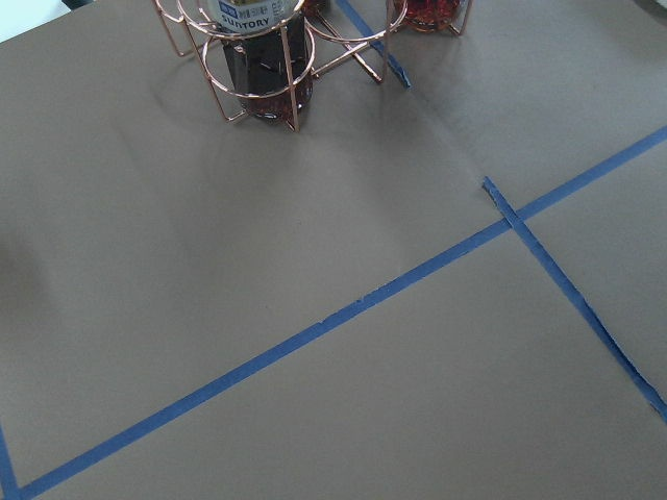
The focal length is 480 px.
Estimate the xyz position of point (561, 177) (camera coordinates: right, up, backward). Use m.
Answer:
(0.182, 0.060, -0.386)

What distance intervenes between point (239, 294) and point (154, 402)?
96 millimetres

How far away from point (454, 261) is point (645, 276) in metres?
0.139

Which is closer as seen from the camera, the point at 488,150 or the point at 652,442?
the point at 652,442

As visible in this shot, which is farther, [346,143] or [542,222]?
[346,143]

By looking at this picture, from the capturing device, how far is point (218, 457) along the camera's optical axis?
0.327 metres

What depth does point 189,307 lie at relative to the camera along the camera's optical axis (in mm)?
365

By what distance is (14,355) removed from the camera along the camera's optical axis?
35.8cm

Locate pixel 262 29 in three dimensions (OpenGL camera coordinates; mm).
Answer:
(-47, 148, -322)

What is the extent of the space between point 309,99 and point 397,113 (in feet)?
0.253

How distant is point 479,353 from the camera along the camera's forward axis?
1.122 ft

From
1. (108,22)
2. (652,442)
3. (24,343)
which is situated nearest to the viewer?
(652,442)

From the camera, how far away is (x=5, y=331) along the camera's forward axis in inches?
14.37

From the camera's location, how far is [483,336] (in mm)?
346

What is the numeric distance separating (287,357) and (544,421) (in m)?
0.181

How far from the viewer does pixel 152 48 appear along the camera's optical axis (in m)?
0.453

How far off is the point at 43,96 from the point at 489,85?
0.401 metres

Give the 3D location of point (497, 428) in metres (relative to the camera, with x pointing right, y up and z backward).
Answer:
(0.110, -0.119, -0.324)

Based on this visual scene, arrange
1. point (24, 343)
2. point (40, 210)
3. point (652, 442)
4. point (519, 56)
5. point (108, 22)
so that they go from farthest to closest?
point (108, 22), point (519, 56), point (40, 210), point (24, 343), point (652, 442)

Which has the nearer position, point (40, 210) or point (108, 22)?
point (40, 210)

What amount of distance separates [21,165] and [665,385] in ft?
1.740

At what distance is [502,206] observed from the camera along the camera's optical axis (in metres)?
0.380

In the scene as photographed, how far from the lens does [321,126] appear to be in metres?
0.415
